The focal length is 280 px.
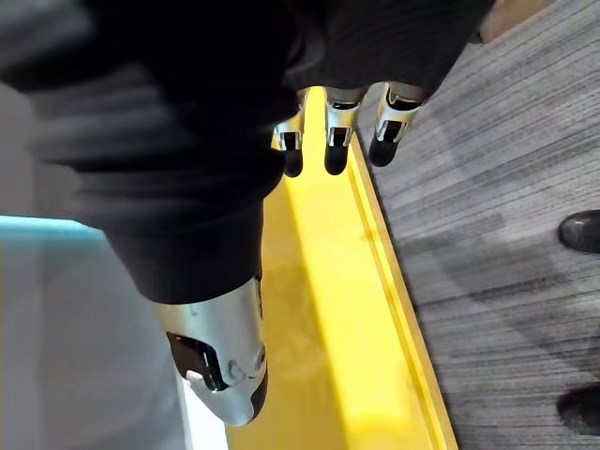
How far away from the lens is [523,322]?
0.478m

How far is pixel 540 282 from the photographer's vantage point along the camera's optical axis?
1.539 ft

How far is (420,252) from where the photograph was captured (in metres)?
0.581

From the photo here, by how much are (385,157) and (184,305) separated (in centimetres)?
14.4

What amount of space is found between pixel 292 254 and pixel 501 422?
462 millimetres

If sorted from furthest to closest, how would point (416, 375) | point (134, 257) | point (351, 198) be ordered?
point (351, 198) > point (416, 375) > point (134, 257)

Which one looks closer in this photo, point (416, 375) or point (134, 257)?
point (134, 257)

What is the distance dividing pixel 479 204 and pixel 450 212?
0.160 feet

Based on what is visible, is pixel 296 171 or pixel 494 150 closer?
pixel 296 171

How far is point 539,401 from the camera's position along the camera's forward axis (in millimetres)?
457

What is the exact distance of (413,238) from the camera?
23.28 inches

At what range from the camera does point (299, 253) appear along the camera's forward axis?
1.631ft

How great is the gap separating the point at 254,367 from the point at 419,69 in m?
0.094

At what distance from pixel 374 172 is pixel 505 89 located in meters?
0.272

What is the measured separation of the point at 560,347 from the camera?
1.469 ft

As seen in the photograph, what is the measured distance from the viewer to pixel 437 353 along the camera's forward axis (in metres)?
0.548

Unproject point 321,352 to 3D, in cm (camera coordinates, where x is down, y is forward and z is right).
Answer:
(19.1, 45.7, 4.5)

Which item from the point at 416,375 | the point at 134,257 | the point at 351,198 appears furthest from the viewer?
the point at 351,198

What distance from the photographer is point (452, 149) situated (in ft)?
1.842

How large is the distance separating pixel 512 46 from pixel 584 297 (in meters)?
0.453

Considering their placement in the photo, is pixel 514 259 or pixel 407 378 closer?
pixel 407 378

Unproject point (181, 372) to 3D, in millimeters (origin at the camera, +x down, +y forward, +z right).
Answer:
(39, 79, -31)

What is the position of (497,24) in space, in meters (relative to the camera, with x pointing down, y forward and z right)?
(-0.373, 0.501, 0.363)
